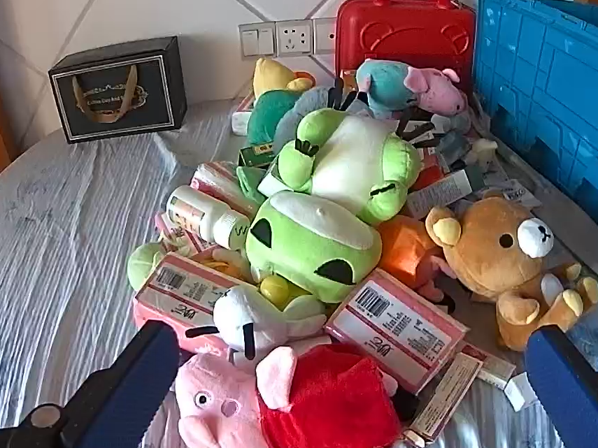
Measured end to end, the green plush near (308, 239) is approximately 136 millimeters.
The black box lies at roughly 717 millimeters from the camera.
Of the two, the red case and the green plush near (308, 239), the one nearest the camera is the green plush.
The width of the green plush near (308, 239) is 91 millimeters.
